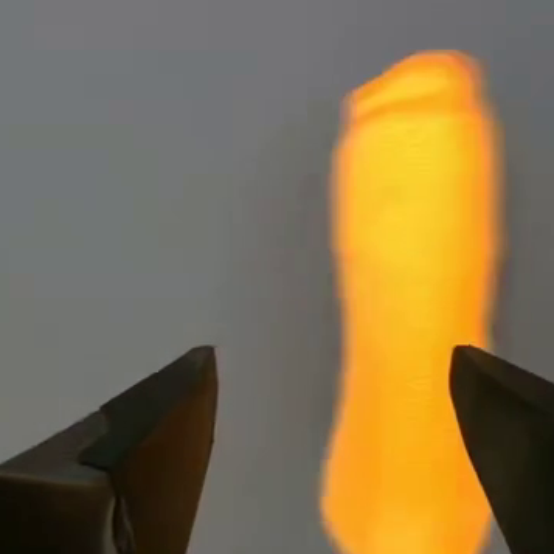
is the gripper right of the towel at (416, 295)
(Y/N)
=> N.
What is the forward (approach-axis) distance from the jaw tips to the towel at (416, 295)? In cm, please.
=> ~5.8 cm.
